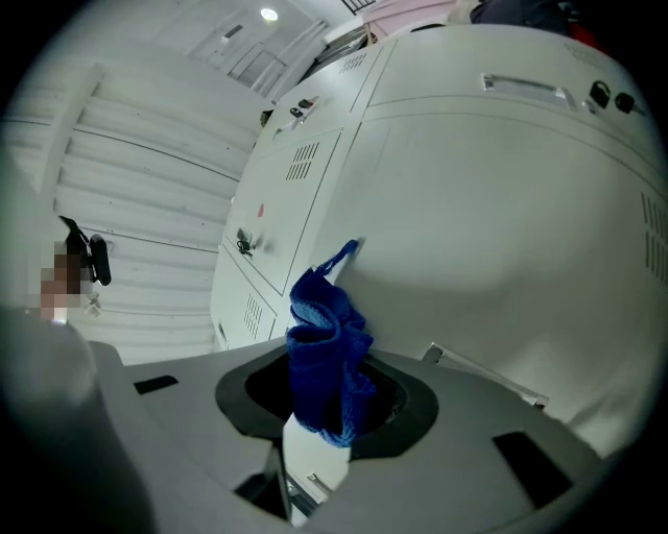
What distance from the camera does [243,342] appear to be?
0.289m

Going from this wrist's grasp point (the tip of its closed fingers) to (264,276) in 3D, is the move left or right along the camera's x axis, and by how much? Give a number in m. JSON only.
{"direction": "left", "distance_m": 0.109}

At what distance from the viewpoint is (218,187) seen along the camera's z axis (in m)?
1.193

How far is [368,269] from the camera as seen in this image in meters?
0.138

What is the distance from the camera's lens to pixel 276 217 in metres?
0.258

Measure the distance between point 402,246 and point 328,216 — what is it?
9.3 cm

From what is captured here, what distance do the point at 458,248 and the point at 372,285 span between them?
0.244 feet

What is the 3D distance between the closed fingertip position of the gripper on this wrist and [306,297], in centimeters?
3.4

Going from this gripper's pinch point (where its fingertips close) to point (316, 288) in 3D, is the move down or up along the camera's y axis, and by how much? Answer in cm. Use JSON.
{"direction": "up", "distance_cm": 3.1}

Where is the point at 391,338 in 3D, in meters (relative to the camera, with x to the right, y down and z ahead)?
(0.048, 0.062, 0.116)

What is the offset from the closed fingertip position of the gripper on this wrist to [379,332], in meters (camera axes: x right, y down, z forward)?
(0.046, 0.006, 0.017)

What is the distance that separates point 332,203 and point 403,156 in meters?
0.091

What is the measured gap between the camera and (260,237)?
28.7cm

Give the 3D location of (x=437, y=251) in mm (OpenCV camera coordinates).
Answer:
(78, -8, 104)

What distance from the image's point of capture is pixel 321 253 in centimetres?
17.7

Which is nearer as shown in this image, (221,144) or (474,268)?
(474,268)

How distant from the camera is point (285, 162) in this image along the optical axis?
27.4cm

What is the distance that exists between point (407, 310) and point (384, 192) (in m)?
0.106

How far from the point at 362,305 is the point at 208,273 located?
1.818m

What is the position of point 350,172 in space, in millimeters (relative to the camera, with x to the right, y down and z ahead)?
(20, -104, 167)

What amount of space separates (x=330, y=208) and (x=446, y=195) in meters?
0.120

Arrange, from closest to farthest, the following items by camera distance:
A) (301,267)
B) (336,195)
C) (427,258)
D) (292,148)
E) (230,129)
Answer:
(427,258)
(336,195)
(301,267)
(292,148)
(230,129)

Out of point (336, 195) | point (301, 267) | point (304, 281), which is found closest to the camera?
point (304, 281)

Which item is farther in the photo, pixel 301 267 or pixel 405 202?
pixel 301 267

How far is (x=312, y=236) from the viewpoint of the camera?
0.626 ft

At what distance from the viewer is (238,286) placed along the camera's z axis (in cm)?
33.3

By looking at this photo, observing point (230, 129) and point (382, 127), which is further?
point (230, 129)
